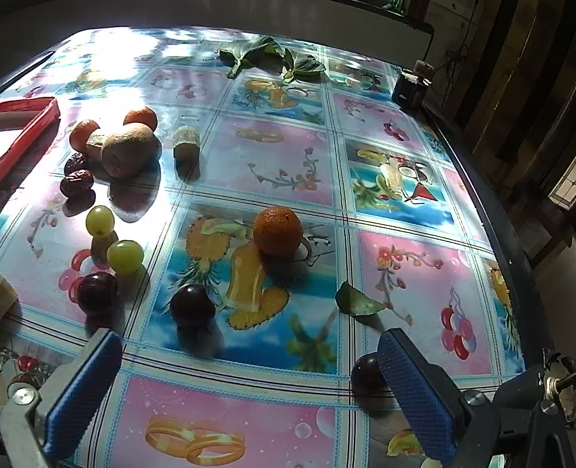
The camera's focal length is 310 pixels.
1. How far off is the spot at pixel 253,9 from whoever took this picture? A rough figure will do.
1.10 meters
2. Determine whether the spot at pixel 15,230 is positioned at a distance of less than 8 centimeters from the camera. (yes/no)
No
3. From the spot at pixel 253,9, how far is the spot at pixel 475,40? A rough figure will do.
1.07 meters
